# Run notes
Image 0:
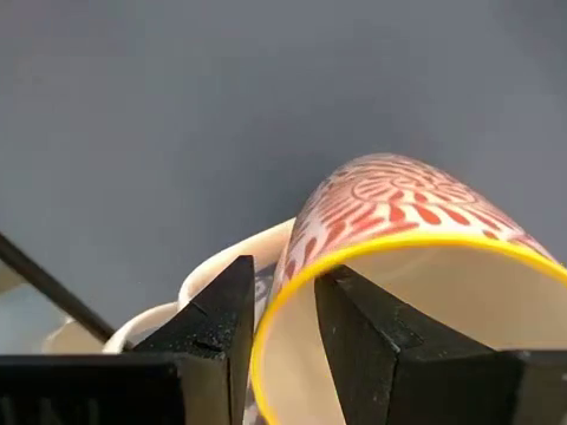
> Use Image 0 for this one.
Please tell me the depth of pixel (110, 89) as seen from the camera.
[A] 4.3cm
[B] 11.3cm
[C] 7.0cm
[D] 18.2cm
[D]
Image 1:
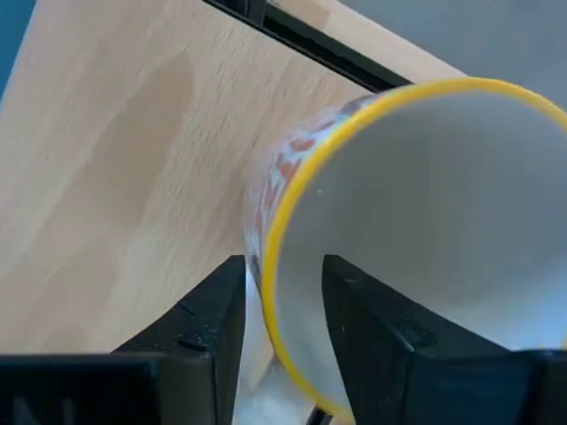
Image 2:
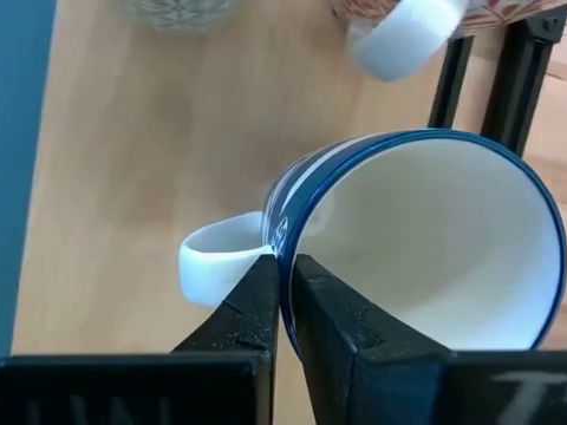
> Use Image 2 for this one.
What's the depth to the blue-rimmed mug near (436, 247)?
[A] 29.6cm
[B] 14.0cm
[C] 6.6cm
[B]
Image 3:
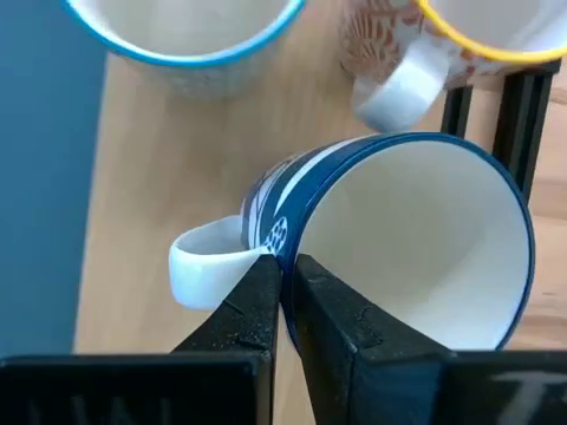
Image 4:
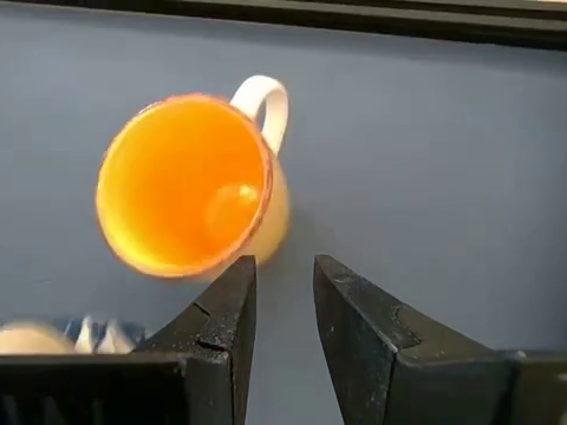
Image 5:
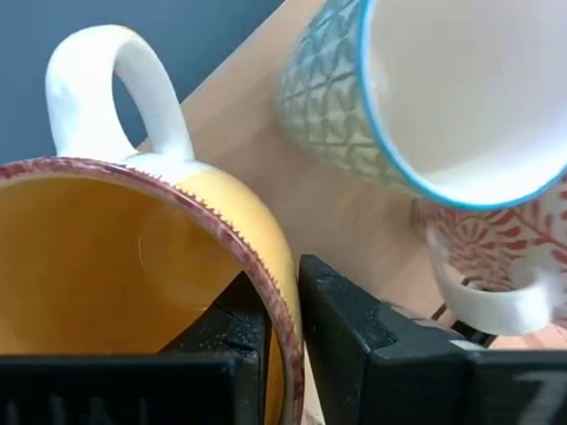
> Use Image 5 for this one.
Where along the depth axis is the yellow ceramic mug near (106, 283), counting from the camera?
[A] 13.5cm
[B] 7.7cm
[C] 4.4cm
[A]
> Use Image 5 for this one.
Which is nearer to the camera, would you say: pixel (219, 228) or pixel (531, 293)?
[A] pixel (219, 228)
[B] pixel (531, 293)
[A]
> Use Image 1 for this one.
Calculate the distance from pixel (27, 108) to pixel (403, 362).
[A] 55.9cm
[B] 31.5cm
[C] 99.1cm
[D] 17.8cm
[D]
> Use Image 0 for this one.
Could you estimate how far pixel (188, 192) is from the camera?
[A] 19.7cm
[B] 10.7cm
[A]
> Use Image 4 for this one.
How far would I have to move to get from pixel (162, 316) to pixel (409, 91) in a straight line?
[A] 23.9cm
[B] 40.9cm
[A]
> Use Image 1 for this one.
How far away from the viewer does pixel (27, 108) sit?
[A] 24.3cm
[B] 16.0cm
[B]
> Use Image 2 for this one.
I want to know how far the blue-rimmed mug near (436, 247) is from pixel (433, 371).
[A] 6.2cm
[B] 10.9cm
[B]
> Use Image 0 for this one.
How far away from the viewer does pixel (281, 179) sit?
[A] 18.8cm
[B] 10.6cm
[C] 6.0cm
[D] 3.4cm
[A]
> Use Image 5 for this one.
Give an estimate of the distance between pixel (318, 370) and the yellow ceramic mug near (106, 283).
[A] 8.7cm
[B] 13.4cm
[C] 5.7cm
[A]
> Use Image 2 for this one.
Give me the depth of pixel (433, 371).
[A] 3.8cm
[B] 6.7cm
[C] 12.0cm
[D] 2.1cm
[A]
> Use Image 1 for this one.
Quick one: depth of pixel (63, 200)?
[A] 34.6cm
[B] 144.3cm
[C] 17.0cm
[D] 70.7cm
[C]
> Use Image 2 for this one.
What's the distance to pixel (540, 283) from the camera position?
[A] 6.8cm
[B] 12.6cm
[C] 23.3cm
[B]
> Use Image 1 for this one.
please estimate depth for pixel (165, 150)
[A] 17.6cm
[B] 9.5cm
[A]
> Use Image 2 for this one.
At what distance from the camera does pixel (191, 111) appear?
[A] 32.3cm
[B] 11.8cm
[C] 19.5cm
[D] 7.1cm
[C]
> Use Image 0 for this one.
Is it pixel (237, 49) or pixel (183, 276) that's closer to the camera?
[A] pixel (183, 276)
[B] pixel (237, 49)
[B]
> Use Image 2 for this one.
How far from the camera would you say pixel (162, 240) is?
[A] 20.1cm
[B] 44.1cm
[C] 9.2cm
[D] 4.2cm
[A]
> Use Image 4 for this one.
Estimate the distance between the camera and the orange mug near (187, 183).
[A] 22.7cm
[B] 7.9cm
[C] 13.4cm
[A]
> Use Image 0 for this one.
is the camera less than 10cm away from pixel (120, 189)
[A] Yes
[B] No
[B]
